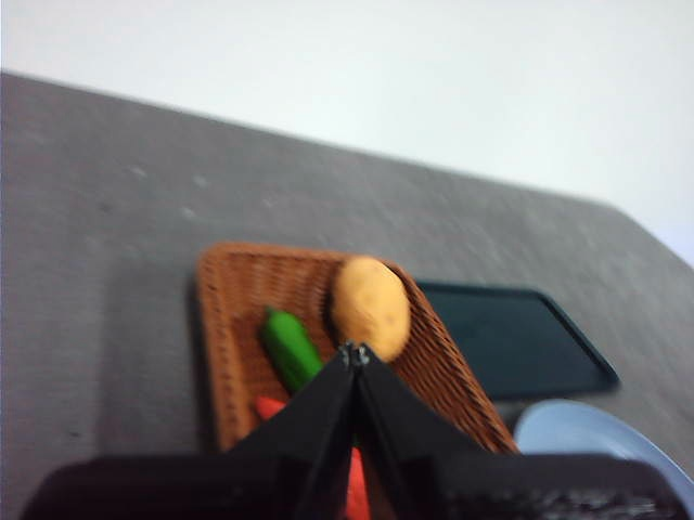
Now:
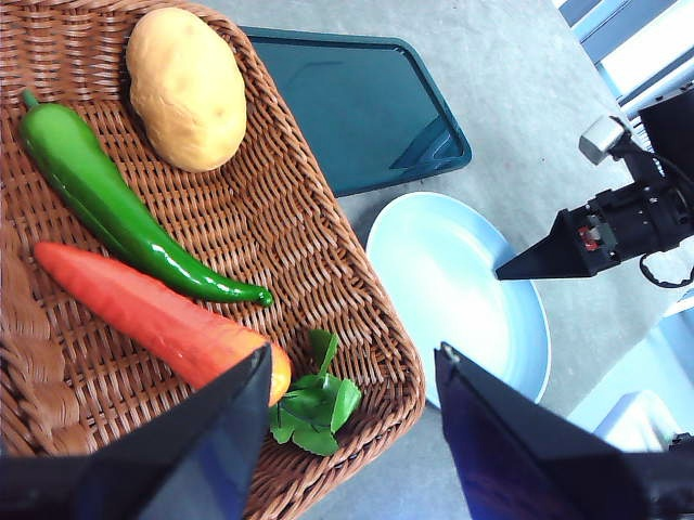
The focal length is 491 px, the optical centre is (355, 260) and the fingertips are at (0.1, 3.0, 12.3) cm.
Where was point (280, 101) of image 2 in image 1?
[434, 316]
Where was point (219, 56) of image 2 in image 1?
[393, 285]
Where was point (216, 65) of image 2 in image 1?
[390, 289]
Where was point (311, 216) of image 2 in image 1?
[460, 400]
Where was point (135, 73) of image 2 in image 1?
[336, 296]
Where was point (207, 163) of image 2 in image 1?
[380, 356]
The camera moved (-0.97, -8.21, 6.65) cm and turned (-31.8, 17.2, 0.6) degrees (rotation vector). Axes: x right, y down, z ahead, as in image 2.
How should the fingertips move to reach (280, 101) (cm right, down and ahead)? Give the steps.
Same point in image 1: (434, 316)
Lens distortion: small
Corrected for the turn = (434, 316) rotated by (31.8, -17.2, -0.6) degrees = (281, 26)
Parallax in y = 26 - 101 = -75 px
Pixels from centre = 26 - 260 = -234 px
Depth = (focal length * move down - pixels from centre * move ahead) / parallax = (491 * (-8.21) - (-234) * 6.65) / (-75) = (-4031.11 - (-1556.1)) / (-75) = -2475.01 / (-75) = 33.0 cm
Right of the camera = (x - centre x) * depth / focal length = (280 - 355) * 33.0 / 491 = -5.0 cm
Down from the camera = (y - centre y) * depth / focal length = (101 - 260) * 33.0 / 491 = -10.7 cm
From the fingertips = (right, down, depth) - fingertips = (-5.0, -10.7, 33.0) - (0.1, 3.0, 12.3) = (-5.1, -13.7, 20.7) cm
Would closing now pinch that exact spot? no
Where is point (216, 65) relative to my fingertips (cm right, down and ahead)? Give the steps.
Same point in image 1: (390, 289)
Lens distortion: small
Corrected for the turn = (390, 289) rotated by (31.8, -17.2, -0.6) degrees = (229, -11)
Parallax in y = -11 - 65 = -76 px
Pixels from centre = -11 - 260 = -271 px
Depth = (focal length * move down - pixels from centre * move ahead) / parallax = (491 * (-8.21) - (-271) * 6.65) / (-76) = (-4031.11 - (-1802.15)) / (-76) = -2228.96 / (-76) = 29.3 cm
Right of the camera = (x - centre x) * depth / focal length = (216 - 355) * 29.3 / 491 = -8.3 cm
Down from the camera = (y - centre y) * depth / focal length = (65 - 260) * 29.3 / 491 = -11.6 cm
From the fingertips = (right, down, depth) - fingertips = (-8.3, -11.6, 29.3) - (0.1, 3.0, 12.3) = (-8.4, -14.6, 17.0) cm
Would closing now pinch that exact spot? no
